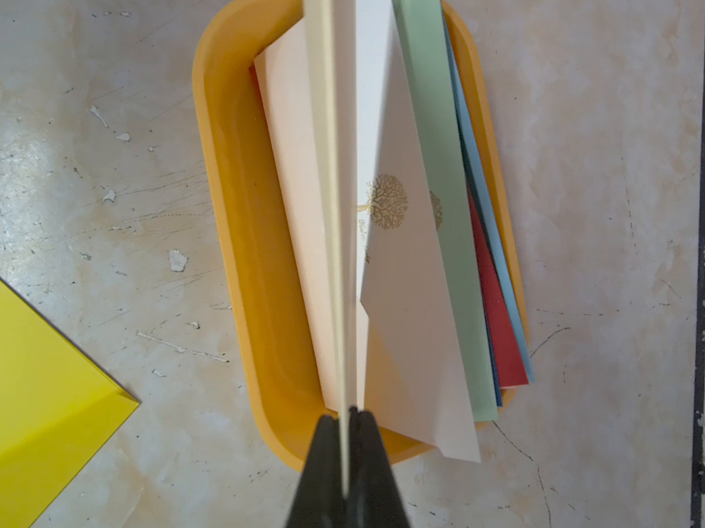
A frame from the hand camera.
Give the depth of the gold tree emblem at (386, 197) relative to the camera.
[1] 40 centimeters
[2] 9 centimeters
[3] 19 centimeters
3
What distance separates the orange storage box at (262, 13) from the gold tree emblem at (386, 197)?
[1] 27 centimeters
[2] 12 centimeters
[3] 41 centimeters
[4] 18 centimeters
2
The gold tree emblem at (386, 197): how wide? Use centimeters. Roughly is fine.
2 centimeters.
